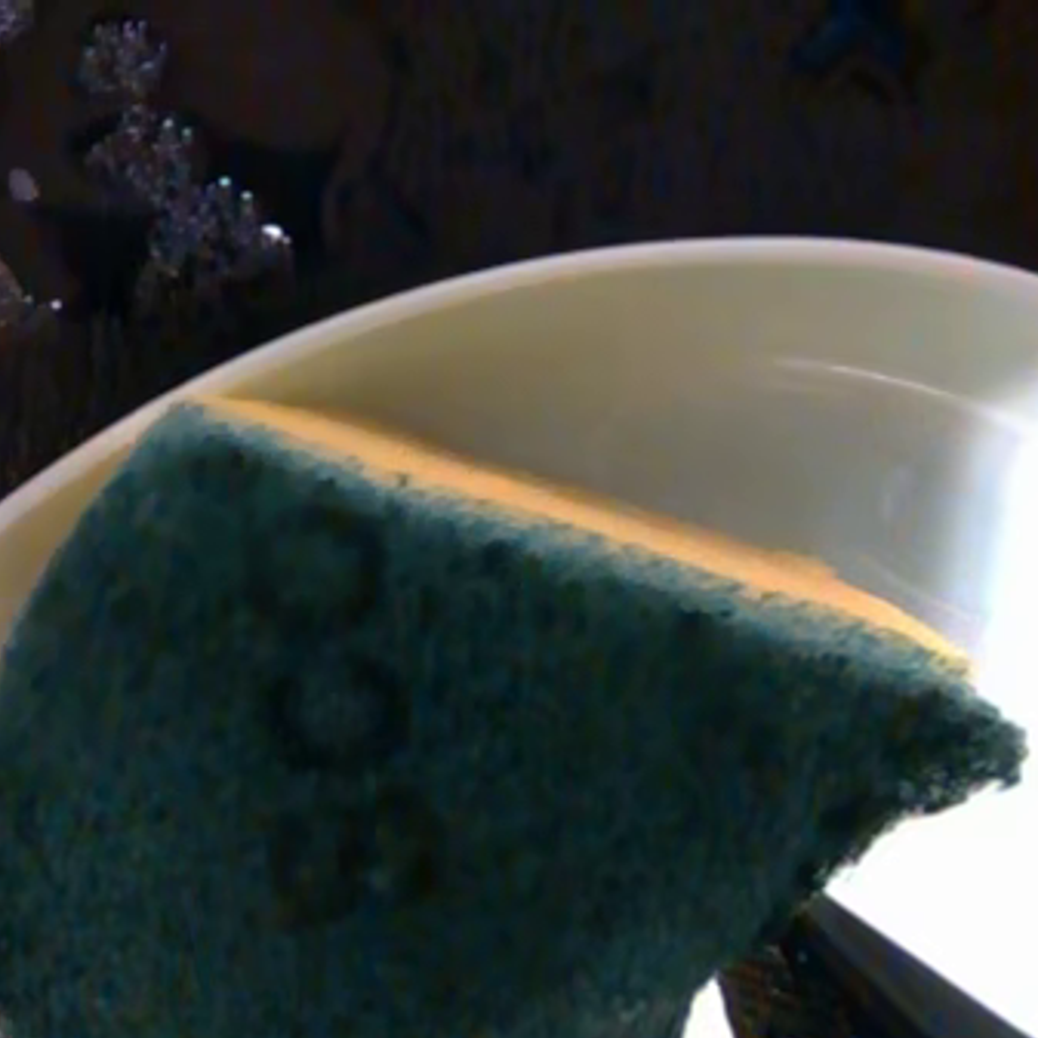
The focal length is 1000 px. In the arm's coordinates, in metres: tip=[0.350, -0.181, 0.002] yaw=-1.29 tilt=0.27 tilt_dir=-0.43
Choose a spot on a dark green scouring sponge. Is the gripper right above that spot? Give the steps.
Dark green scouring sponge: at (482, 830)
Where the gripper would land: (379, 910)
Error right in the image ~ 0.003 m
Error up in the image ~ 0.021 m
Image right, in the arm's axes = (cos(yaw), sin(yaw)) = (cos(-1.29), sin(-1.29)) = (0.277, -0.961)
Image up, in the arm's axes = (-sin(yaw), cos(yaw)) = (0.961, 0.277)
Move = error right * image right + error up * image up = 0.003 * (0.277, -0.961) + 0.021 * (0.961, 0.277) = (0.021, 0.003) m
New position = tip + move = (0.350, -0.181) + (0.021, 0.003) = (0.371, -0.178) m
Length of the move = sqrt(0.021**2 + 0.003**2) = 0.021 m
Lined up (within 0.02 m)? 0.021 >= 0.02, so no
